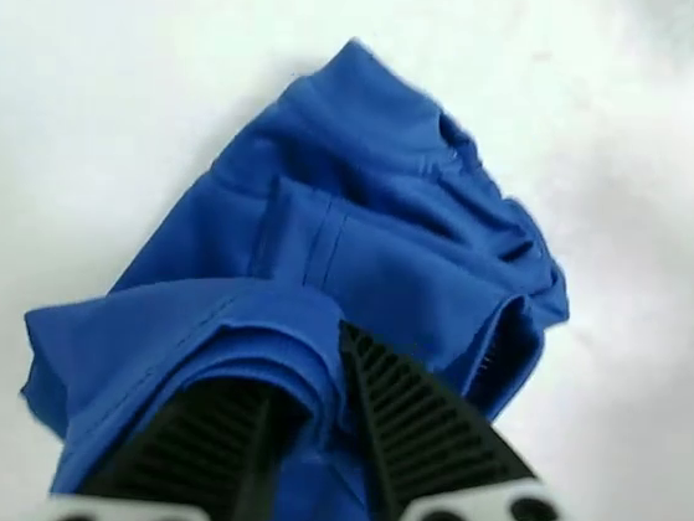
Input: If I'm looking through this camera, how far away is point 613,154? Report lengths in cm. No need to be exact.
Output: Depth: 19 centimetres.
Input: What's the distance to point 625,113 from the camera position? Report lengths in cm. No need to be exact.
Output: 19 centimetres, roughly.
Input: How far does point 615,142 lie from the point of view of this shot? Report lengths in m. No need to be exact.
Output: Estimated at 0.19 metres.
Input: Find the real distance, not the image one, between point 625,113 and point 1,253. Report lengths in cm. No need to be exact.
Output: Best guess: 23 centimetres.
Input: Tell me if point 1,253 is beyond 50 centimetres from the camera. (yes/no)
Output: No
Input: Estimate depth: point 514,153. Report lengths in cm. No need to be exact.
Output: Looks like 19 centimetres.
